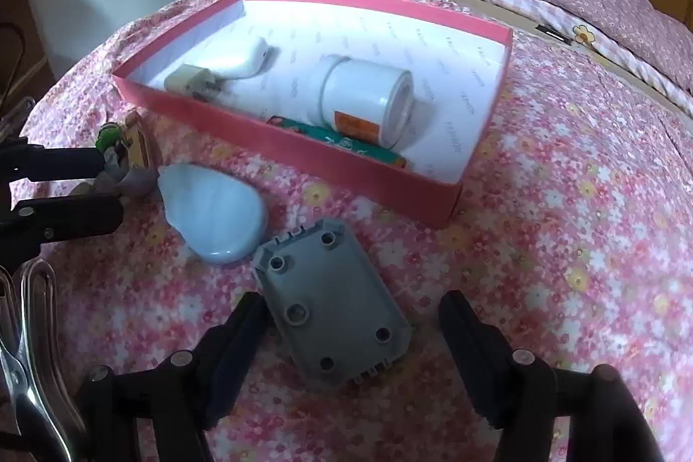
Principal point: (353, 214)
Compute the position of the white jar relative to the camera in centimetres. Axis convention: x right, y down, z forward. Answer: (0.4, -5.0, 12.9)
